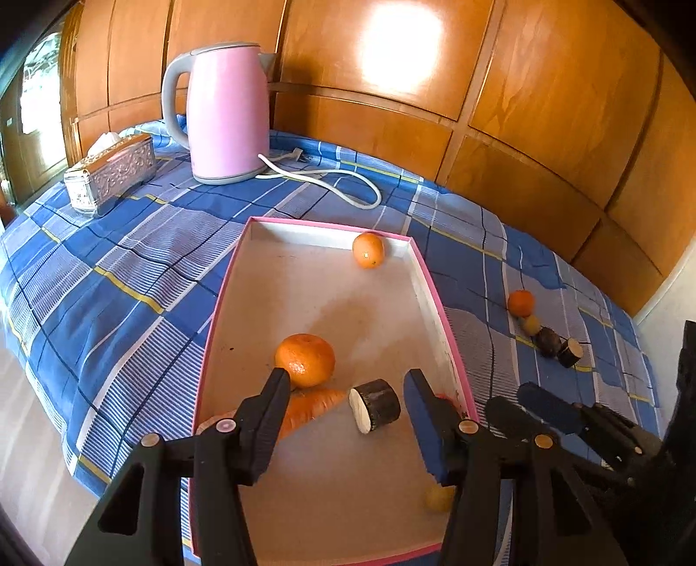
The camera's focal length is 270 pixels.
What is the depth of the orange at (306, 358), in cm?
18.5
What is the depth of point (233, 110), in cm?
29.4
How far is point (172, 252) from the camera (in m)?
0.252
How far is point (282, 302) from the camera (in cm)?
23.4
